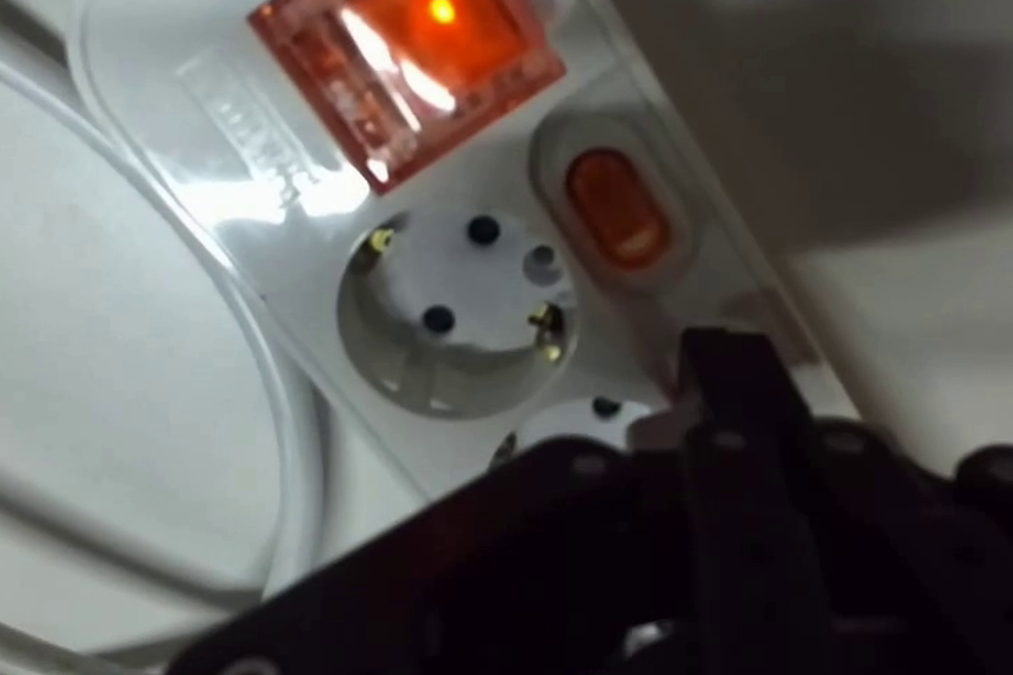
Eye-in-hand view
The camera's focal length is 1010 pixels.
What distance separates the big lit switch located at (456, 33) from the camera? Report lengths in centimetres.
The range from the camera to the big lit switch located at (456, 33) is 14.8 centimetres.
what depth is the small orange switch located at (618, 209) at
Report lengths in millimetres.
Looking through the camera, the small orange switch located at (618, 209) is about 161 millimetres away.
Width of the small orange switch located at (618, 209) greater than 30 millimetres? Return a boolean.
False
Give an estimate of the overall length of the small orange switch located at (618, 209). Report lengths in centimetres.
The length of the small orange switch located at (618, 209) is about 2.2 centimetres.
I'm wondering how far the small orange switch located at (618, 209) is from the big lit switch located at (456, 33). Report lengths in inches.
Between the big lit switch located at (456, 33) and the small orange switch located at (618, 209), the distance is 1.5 inches.
